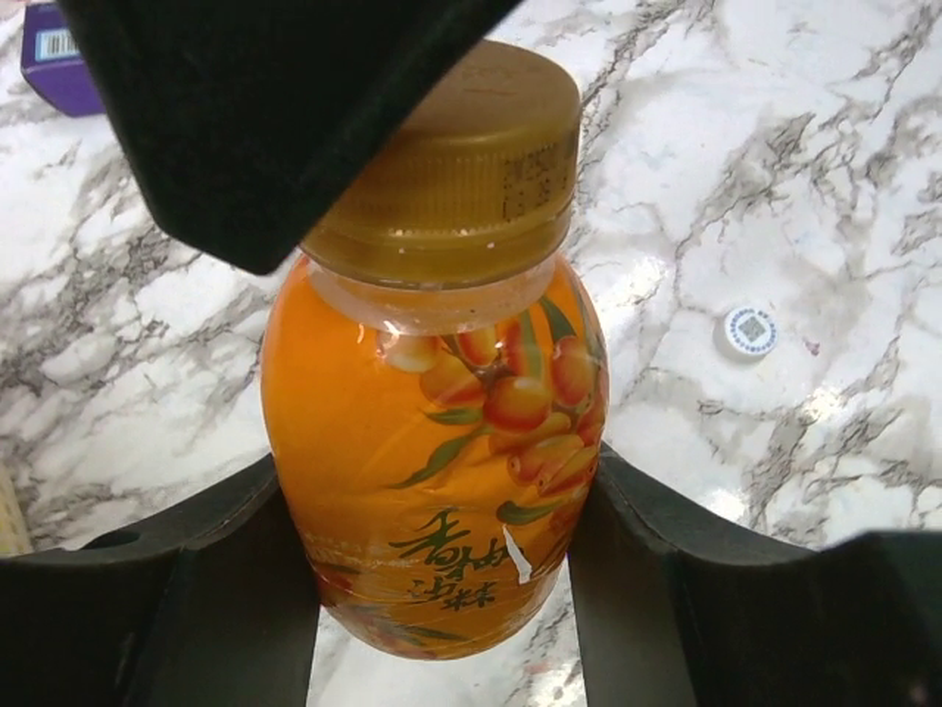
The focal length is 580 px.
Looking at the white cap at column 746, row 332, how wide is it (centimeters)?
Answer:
3.1 centimeters
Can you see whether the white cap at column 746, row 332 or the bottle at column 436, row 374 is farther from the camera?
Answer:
The white cap
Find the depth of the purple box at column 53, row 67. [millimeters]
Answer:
320 millimeters
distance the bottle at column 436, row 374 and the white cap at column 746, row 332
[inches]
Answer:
10.6 inches
